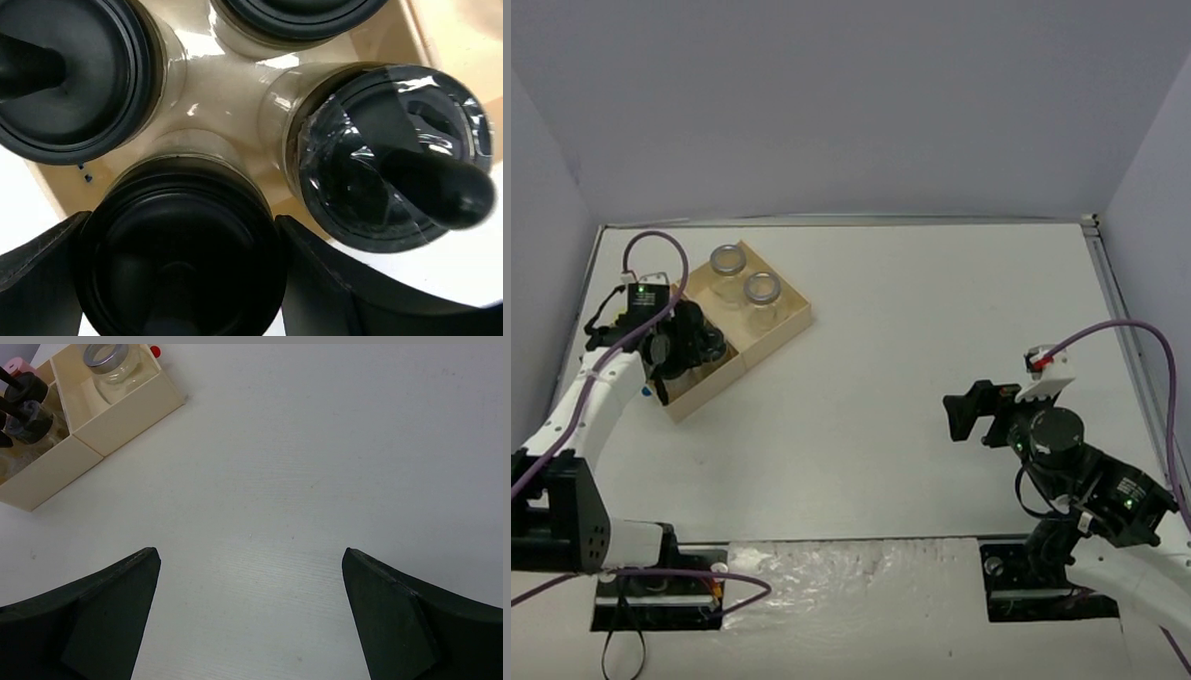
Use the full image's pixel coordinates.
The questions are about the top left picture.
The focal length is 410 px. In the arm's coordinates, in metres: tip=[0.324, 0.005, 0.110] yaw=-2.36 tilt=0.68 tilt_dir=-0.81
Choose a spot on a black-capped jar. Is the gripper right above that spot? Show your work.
Black-capped jar: at (174, 279)
Where the gripper would land: (184, 223)
Error right in the picture ≈ -0.001 m
Error up in the picture ≈ -0.001 m
Picture right, in the arm's axes = (cos(yaw), sin(yaw)) = (cos(-2.36), sin(-2.36)) = (-0.710, -0.704)
Picture up, in the arm's axes = (-sin(yaw), cos(yaw)) = (0.704, -0.710)
Move = error right × picture right + error up × picture up = -0.001 × (-0.710, -0.704) + (-0.001) × (0.704, -0.710) = (0.000, 0.001) m
Target = tip + move = (0.324, 0.005) + (0.000, 0.001) = (0.324, 0.006) m
Distance to move = √(0.000² + 0.001²) = 0.001 m
Lined up (within 0.02 m)? 0.001 < 0.02, so yes
